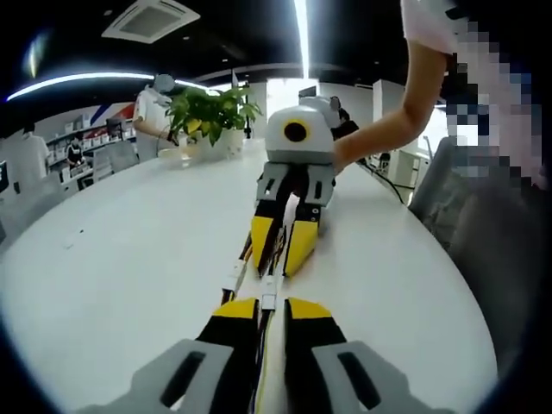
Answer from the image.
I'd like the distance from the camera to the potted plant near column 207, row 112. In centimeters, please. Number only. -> 54.5
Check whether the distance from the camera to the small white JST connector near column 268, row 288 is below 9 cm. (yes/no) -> no
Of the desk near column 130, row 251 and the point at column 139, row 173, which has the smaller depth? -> desk near column 130, row 251
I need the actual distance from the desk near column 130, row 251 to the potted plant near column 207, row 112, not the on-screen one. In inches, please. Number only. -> 21.9
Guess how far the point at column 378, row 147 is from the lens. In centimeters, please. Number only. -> 27.8
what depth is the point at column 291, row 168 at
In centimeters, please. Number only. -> 20.6
